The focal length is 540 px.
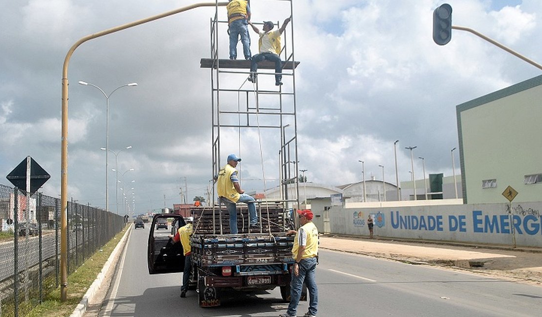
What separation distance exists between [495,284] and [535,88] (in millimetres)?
19731

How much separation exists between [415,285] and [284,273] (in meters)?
4.96

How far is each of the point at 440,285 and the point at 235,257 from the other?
6.10m

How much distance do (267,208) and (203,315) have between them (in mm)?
2293

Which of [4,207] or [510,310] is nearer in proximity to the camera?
[4,207]

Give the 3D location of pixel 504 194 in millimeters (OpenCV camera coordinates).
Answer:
(10292, 1575, 23676)

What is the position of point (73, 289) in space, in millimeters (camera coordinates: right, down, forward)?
(-4632, 3088, 12637)

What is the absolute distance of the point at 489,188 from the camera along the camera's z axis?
110ft

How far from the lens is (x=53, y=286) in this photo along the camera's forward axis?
12.6 m

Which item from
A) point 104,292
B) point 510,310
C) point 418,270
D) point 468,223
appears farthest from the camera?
point 468,223

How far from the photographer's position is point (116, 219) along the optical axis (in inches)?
1976

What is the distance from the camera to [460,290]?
39.0ft

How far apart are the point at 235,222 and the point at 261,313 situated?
1689 mm

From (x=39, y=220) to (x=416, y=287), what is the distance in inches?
329

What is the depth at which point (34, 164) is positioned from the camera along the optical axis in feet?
34.0

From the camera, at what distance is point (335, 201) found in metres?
48.9

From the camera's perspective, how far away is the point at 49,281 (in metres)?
12.5

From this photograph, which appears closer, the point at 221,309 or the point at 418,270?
the point at 221,309

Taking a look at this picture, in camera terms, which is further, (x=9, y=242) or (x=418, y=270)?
(x=418, y=270)

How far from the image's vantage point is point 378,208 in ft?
124

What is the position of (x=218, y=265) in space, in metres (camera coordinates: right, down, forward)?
(-0.87, 1.79, 8.97)

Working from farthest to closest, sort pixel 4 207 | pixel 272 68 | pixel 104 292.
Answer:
1. pixel 104 292
2. pixel 272 68
3. pixel 4 207

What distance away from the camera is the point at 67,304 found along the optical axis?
414 inches
